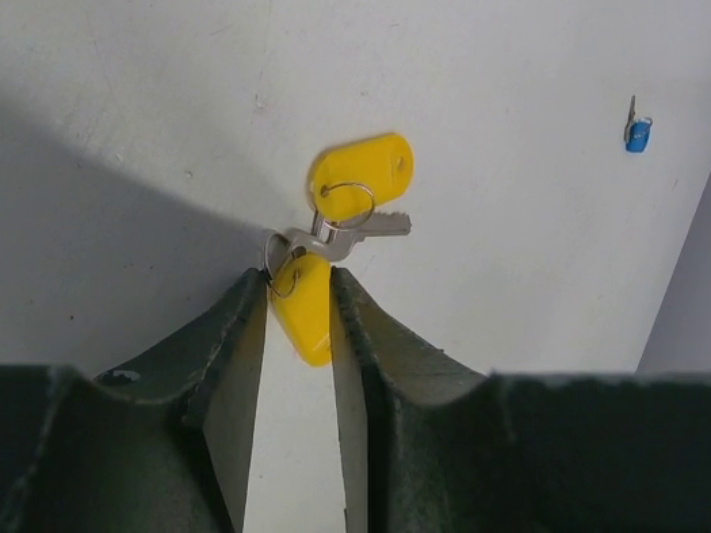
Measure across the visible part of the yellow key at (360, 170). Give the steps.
Actual size ≈ 2.1 cm
Edges: (353, 144), (370, 205)
Size in the image = sqrt((370 - 353)^2 + (205 - 144)^2) = 63 px
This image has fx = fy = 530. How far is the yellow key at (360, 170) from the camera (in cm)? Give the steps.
Distance = focal length * actual size / size in the image = 530 * 2.1 / 63 = 17.7 cm
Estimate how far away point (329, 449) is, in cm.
19.9
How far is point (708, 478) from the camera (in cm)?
3.0
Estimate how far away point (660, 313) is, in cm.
67.1
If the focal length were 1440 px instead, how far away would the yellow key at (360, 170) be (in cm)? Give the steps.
Distance = focal length * actual size / size in the image = 1440 * 2.1 / 63 = 48.0 cm
